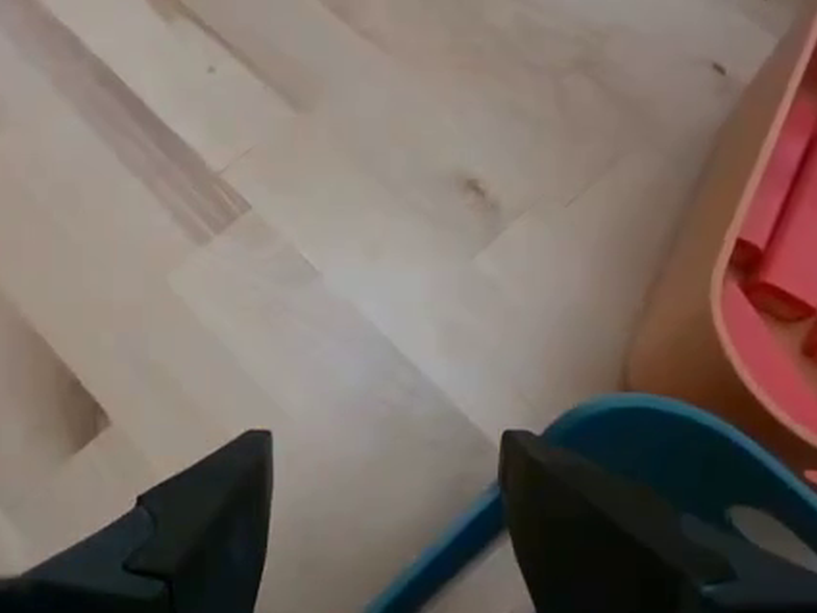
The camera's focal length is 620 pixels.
Q: Where is the teal tray at (689, 456) left-right relative to the gripper fingers, and how far, in centimeters?
A: 7.7cm to the right
Q: Forward gap along the tool axis between gripper tips and the teal tray at (689, 456), in centimeters?
A: 3.7cm
